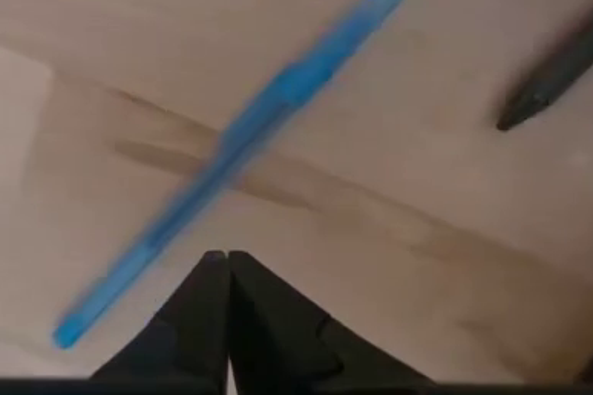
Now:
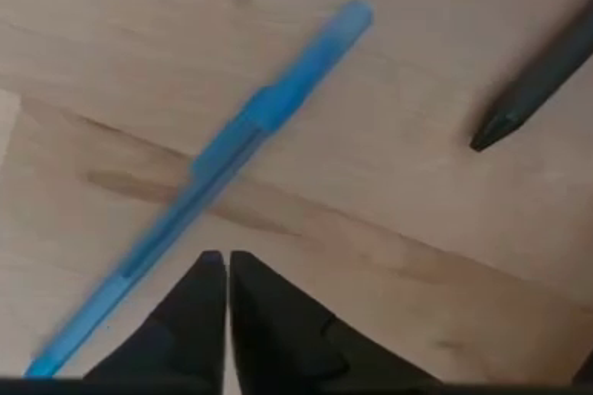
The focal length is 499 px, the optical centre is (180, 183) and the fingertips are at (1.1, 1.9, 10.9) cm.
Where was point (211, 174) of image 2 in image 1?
[235, 150]
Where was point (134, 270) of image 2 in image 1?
[157, 240]
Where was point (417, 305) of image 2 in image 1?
[435, 283]
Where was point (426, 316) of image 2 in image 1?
[444, 295]
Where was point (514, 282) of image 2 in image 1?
[533, 263]
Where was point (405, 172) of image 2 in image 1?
[429, 150]
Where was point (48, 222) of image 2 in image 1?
[77, 191]
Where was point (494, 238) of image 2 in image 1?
[515, 218]
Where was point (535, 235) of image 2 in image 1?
[557, 216]
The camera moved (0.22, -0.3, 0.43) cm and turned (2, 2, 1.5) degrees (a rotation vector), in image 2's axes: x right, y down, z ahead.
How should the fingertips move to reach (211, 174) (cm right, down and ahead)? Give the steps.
Same point in image 1: (235, 150)
Lens distortion: small
Corrected for the turn = (235, 150) rotated by (-2, -2, -1.5) degrees = (217, 166)
Disparity in y = 166 - 174 = -8 px, too small to triangulate
Depth ≈ 14.6 cm
Right of the camera = (x - centre x) × depth / focal length = (211 - 180) × 14.6 / 499 = 0.9 cm
Down from the camera = (y - centre y) × depth / focal length = (174 - 183) × 14.6 / 499 = -0.3 cm
Offset = (right, down, depth) - fingertips = (0.9, -0.3, 14.6) - (1.1, 1.9, 10.9) = (-0.2, -2.2, 3.7) cm
Between the fingers? no
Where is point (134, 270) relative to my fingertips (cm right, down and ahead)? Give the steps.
Same point in image 1: (157, 240)
Lens distortion: small
Corrected for the turn = (157, 240) rotated by (-2, -2, -1.5) degrees = (141, 259)
Disparity in y = 259 - 270 = -11 px
Pixels from centre = 259 - 183 = 76 px
Depth = (focal length × move down - pixels from centre × move ahead) / disparity = (499 × (-0.3) - 76 × 0.43) / (-11) = (-149.7 - 32.68) / (-11) = -182.38 / (-11) = 16.6 cm
Right of the camera = (x - centre x) × depth / focal length = (134 - 180) × 16.6 / 499 = -1.5 cm
Down from the camera = (y - centre y) × depth / focal length = (270 - 183) × 16.6 / 499 = 2.9 cm
Offset = (right, down, depth) - fingertips = (-1.5, 2.9, 16.6) - (1.1, 1.9, 10.9) = (-2.6, 1.0, 5.7) cm
Between the fingers? no
